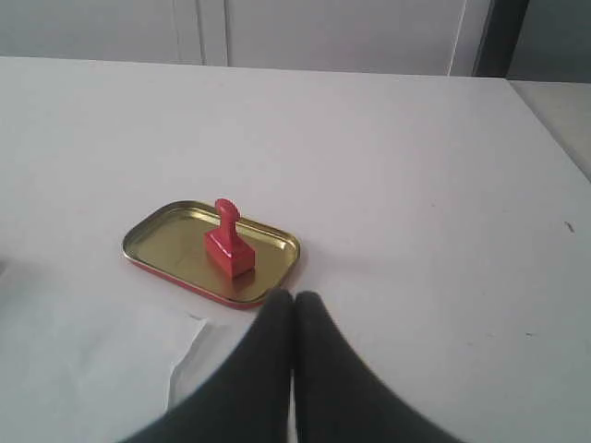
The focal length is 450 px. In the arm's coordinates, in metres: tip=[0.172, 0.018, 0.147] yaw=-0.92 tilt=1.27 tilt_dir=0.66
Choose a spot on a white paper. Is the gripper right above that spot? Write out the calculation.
White paper: at (84, 360)
Going straight down, the gripper lands: below the image
Offset right in the image ≈ -0.134 m
Offset up in the image ≈ 0.092 m
Image right, in the arm's axes = (cos(yaw), sin(yaw)) = (cos(-0.92), sin(-0.92)) = (0.606, -0.796)
Image up, in the arm's axes = (-sin(yaw), cos(yaw)) = (0.796, 0.606)
Move = offset right × image right + offset up × image up = -0.134 × (0.606, -0.796) + 0.092 × (0.796, 0.606) = (-0.008, 0.162) m
New position = tip + move = (0.172, 0.018) + (-0.008, 0.162) = (0.164, 0.180) m
Length of the move = √((-0.008)² + 0.162²) = 0.162 m
Lined up (within 0.02 m)? 0.162 ≥ 0.02, so no
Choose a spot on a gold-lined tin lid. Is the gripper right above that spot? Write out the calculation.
Gold-lined tin lid: at (165, 242)
Going straight down, the gripper lands: below the image
Offset right in the image ≈ -0.107 m
Offset up in the image ≈ 0.200 m
Image right, in the arm's axes = (cos(yaw), sin(yaw)) = (cos(-0.92), sin(-0.92)) = (0.606, -0.796)
Image up, in the arm's axes = (-sin(yaw), cos(yaw)) = (0.796, 0.606)
Move = offset right × image right + offset up × image up = -0.107 × (0.606, -0.796) + 0.200 × (0.796, 0.606) = (0.094, 0.206) m
New position = tip + move = (0.172, 0.018) + (0.094, 0.206) = (0.266, 0.224) m
Length of the move = √(0.094² + 0.206²) = 0.226 m
Lined up (within 0.02 m)? 0.226 ≥ 0.02, so no
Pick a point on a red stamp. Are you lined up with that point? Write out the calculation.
Red stamp: at (226, 244)
Going straight down, the gripper lands: below the image
Offset right in the image ≈ -0.053 m
Offset up in the image ≈ 0.175 m
Image right, in the arm's axes = (cos(yaw), sin(yaw)) = (cos(-0.92), sin(-0.92)) = (0.606, -0.796)
Image up, in the arm's axes = (-sin(yaw), cos(yaw)) = (0.796, 0.606)
Move = offset right × image right + offset up × image up = -0.053 × (0.606, -0.796) + 0.175 × (0.796, 0.606) = (0.107, 0.148) m
New position = tip + move = (0.172, 0.018) + (0.107, 0.148) = (0.279, 0.166) m
Length of the move = √(0.107² + 0.148²) = 0.183 m
Lined up (within 0.02 m)? 0.183 ≥ 0.02, so no
